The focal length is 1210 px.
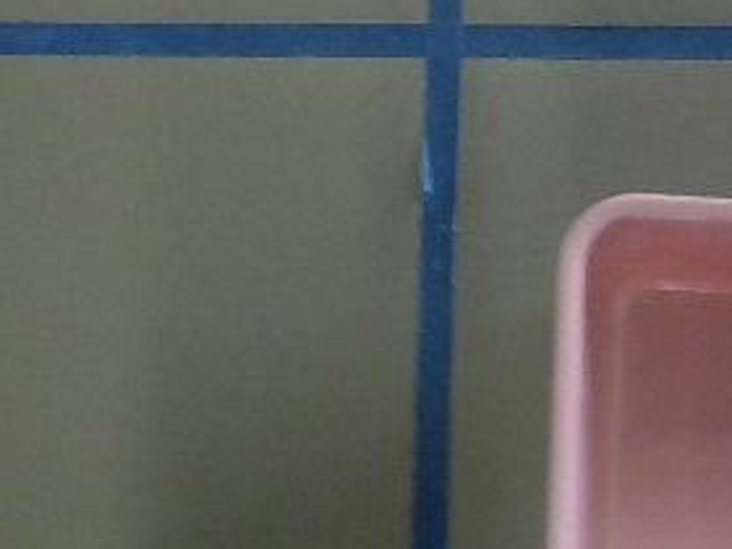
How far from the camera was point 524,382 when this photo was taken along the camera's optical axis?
337mm

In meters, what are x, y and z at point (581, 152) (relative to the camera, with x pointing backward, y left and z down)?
(-0.338, -0.061, -0.034)

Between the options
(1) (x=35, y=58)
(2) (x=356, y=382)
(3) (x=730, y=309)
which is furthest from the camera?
(1) (x=35, y=58)

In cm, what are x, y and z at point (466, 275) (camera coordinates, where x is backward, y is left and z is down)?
(-34.2, -2.8, 0.0)

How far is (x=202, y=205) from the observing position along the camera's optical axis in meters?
0.359

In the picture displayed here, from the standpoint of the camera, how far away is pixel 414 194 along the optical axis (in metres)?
0.347

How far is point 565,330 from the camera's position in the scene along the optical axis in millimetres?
234

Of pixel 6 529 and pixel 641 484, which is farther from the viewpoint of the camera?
pixel 6 529

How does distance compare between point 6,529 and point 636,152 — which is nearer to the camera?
point 636,152

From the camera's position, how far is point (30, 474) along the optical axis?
1.194 feet

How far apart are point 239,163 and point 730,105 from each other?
143mm

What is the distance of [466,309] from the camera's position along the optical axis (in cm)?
34.2

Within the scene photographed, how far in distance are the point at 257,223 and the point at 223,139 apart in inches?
1.06

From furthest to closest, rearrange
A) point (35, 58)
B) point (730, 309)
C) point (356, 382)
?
point (35, 58) → point (356, 382) → point (730, 309)

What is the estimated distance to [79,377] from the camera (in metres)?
0.363

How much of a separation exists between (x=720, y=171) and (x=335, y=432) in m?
0.130

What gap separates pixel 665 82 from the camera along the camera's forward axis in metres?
0.334

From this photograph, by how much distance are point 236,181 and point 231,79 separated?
0.099 ft

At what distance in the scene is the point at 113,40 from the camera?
368mm

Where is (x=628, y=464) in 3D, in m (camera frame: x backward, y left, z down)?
(-0.327, -0.071, 0.052)

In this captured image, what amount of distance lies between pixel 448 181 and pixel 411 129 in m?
0.019

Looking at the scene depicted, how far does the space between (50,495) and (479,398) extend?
124 millimetres

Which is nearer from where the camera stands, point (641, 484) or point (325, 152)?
point (641, 484)
